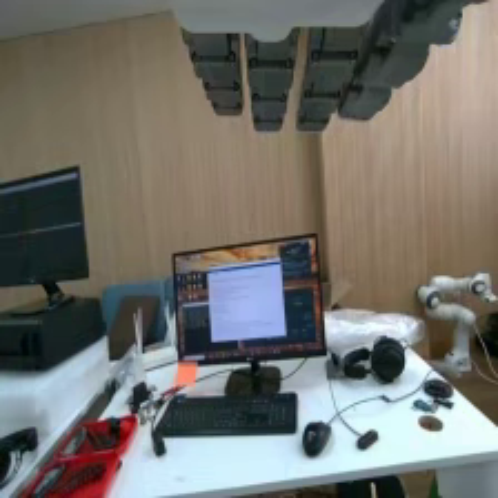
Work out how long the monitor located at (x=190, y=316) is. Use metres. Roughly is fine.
I'd put the monitor located at (x=190, y=316) at 0.52 metres.
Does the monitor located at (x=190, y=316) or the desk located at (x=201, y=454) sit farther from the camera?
Probably the monitor.
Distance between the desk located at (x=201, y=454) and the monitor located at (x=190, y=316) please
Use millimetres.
382 millimetres or so.
